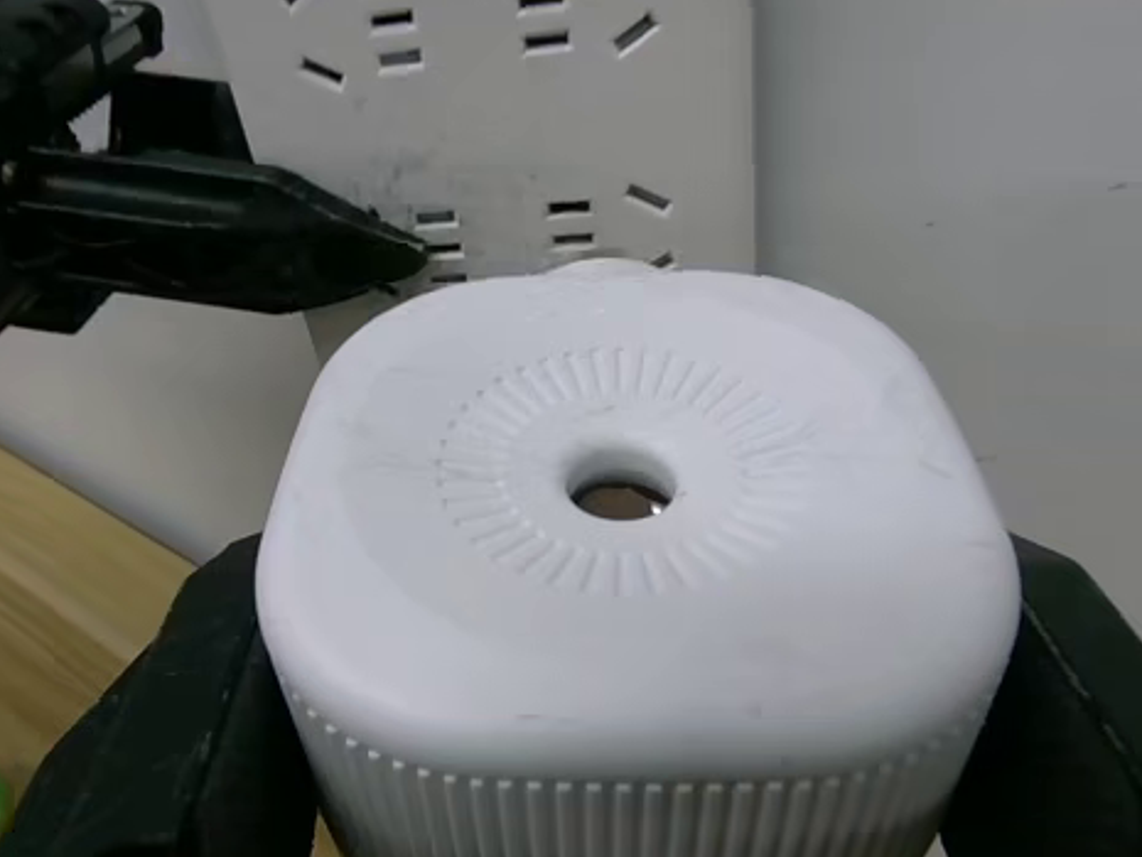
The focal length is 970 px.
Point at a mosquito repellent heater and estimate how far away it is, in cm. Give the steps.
Location: (637, 568)
Edge pixels: (266, 634), (1010, 634)
Size in the image = 1010 - 266 = 744 px
Real size ≈ 5.2 cm
Distance from the camera = focal length × real size / size in the image = 970 × 5.2 / 744 = 6.8 cm
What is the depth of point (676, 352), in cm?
9.0
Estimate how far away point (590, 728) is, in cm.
6.0
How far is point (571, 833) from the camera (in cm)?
6.3
